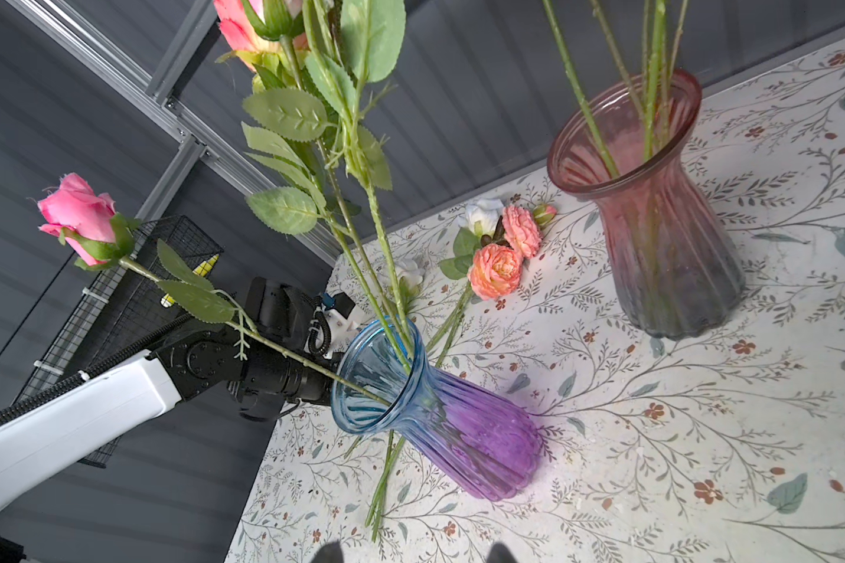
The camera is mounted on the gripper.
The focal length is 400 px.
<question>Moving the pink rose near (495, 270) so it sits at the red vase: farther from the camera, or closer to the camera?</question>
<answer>closer</answer>
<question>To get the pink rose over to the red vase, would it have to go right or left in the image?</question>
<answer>right</answer>
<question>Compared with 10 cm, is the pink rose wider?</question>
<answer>no</answer>
